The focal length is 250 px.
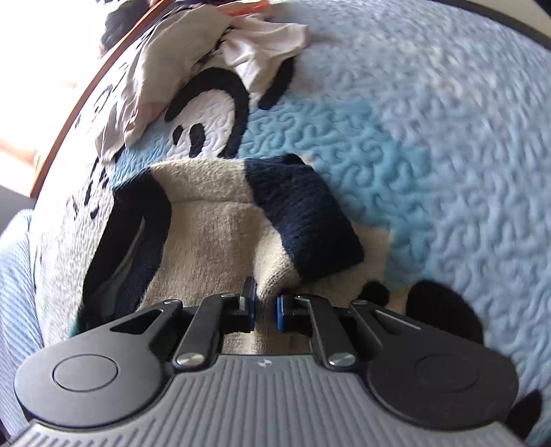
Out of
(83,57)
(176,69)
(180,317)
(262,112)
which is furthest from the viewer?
(83,57)

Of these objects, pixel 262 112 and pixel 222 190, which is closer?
pixel 222 190

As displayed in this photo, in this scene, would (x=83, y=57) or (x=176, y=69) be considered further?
(x=83, y=57)

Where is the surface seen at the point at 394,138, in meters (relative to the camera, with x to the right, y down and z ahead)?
(0.080, -0.057, 0.140)

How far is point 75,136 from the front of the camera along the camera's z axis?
57.1 cm

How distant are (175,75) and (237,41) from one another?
93mm

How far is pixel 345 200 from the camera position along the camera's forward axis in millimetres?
147

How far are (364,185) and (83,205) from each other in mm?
440

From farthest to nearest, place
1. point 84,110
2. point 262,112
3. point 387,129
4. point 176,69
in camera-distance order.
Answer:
point 84,110 → point 176,69 → point 262,112 → point 387,129

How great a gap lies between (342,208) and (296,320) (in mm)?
79

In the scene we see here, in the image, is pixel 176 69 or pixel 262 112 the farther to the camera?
pixel 176 69

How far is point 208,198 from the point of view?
0.522 feet

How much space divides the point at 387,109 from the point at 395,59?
0.188 feet

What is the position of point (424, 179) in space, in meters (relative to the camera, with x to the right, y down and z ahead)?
(0.091, -0.028, 0.125)

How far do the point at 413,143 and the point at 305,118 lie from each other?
82 millimetres

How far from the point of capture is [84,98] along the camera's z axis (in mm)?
1016

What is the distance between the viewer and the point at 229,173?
14.8cm

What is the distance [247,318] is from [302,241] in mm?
43

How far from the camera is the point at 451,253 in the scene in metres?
0.109

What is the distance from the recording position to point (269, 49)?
0.679ft

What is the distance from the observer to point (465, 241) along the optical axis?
0.346ft

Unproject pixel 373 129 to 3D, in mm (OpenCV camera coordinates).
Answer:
(70, -64, 148)

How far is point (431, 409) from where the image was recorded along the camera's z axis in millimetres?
35
